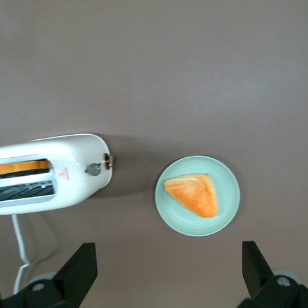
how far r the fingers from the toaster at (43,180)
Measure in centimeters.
The toaster at (43,180) is 39.2 cm away.

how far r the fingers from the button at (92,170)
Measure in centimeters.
The button at (92,170) is 34.4 cm away.

